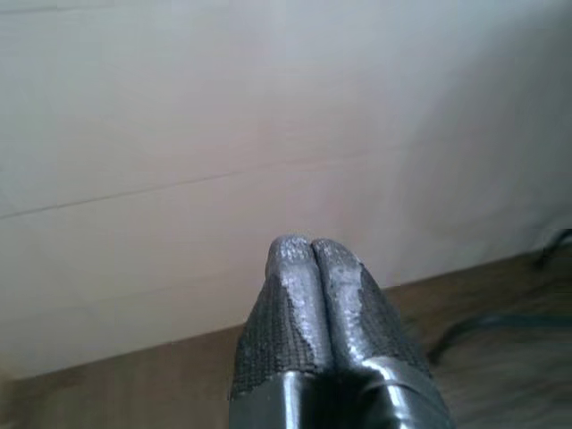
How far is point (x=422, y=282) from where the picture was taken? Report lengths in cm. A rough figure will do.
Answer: 93 cm.
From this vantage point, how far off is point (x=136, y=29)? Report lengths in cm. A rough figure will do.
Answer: 38 cm.
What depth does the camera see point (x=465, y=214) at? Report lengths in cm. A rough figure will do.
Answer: 80 cm.
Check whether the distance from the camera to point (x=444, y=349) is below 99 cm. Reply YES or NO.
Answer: YES.
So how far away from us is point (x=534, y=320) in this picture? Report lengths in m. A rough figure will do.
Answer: 0.70 m.
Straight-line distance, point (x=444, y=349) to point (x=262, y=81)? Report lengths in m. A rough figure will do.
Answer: 0.67 m.
